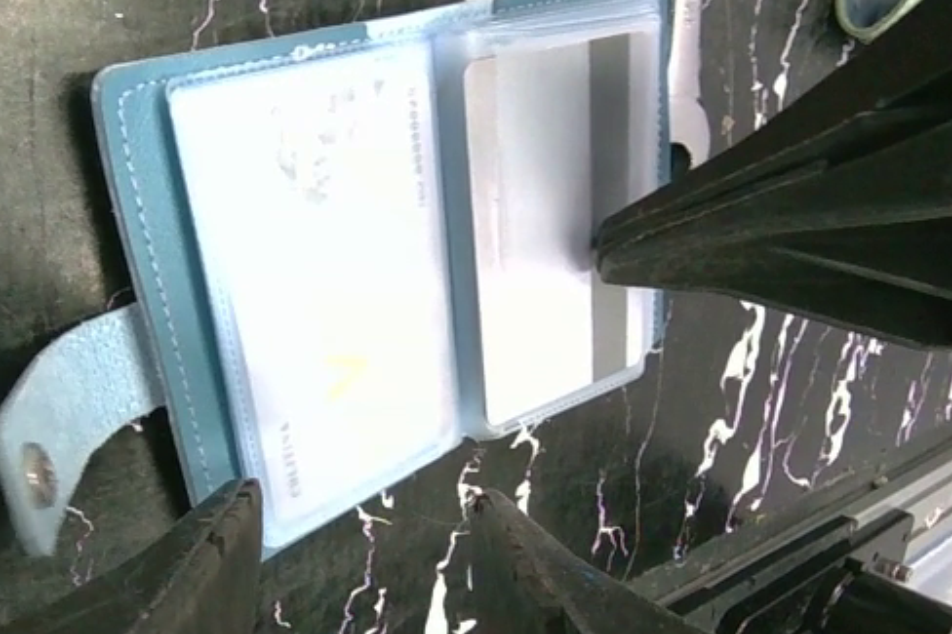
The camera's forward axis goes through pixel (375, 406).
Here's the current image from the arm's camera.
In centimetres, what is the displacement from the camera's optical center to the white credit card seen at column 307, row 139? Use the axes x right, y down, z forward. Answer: (-1.3, -5.0, 15.8)
